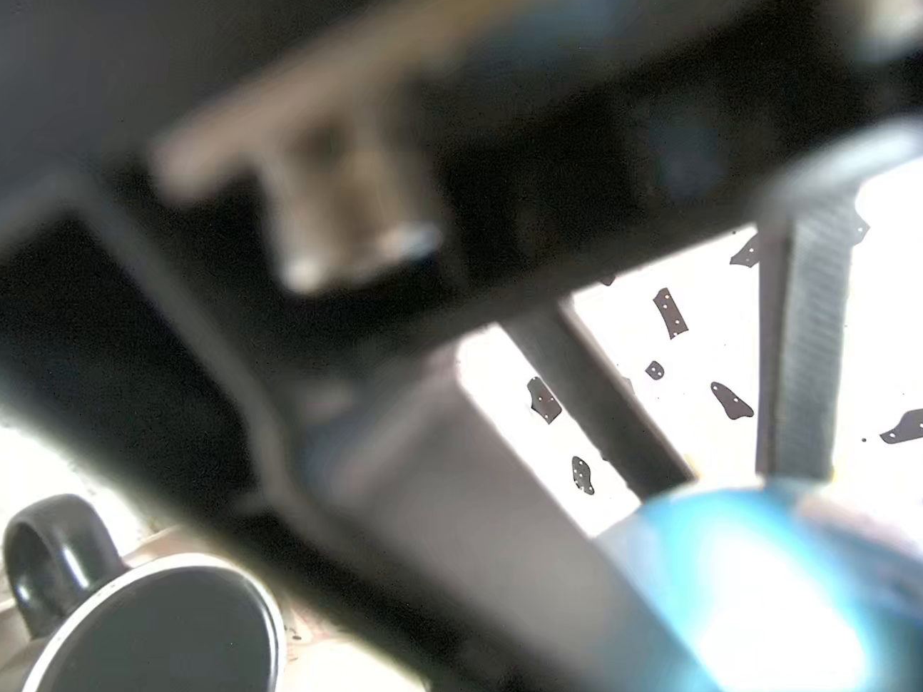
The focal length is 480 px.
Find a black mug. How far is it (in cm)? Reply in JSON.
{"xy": [157, 645], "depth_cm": 17.0}
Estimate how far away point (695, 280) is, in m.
0.521
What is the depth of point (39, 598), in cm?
19.1
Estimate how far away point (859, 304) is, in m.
0.458
